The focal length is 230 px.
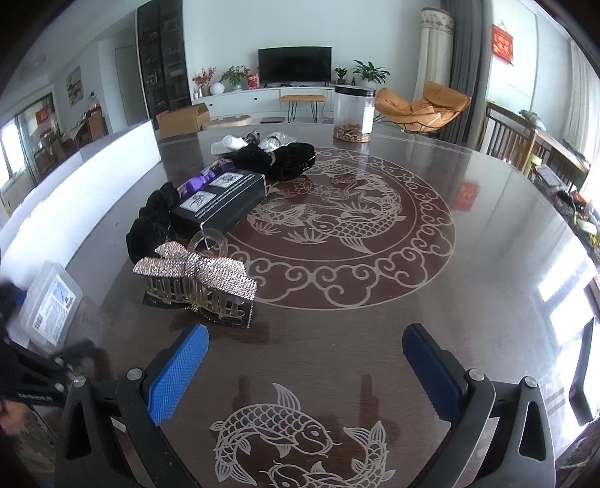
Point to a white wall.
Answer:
(75,188)

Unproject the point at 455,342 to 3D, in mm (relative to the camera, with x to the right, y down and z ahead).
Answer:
(119, 66, 144)

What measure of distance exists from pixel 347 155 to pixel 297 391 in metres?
0.361

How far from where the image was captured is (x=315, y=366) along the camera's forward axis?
0.140m

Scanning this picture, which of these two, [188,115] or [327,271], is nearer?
[327,271]

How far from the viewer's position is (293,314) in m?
0.167

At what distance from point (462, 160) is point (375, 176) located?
30.9 centimetres

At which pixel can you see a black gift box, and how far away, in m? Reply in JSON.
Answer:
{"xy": [221, 199], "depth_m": 0.214}

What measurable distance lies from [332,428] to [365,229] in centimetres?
18.4

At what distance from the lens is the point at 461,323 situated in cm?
15.4

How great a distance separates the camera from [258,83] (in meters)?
2.187

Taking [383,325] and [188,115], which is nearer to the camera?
[383,325]

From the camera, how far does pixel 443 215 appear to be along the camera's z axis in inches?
10.04

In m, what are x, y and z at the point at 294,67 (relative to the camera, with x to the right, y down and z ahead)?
(-0.103, -2.242, 2.037)

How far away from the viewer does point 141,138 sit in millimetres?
319

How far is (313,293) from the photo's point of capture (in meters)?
0.180

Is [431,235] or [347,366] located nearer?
[347,366]

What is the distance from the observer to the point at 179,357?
7.9 cm

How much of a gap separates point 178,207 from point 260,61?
2919 mm
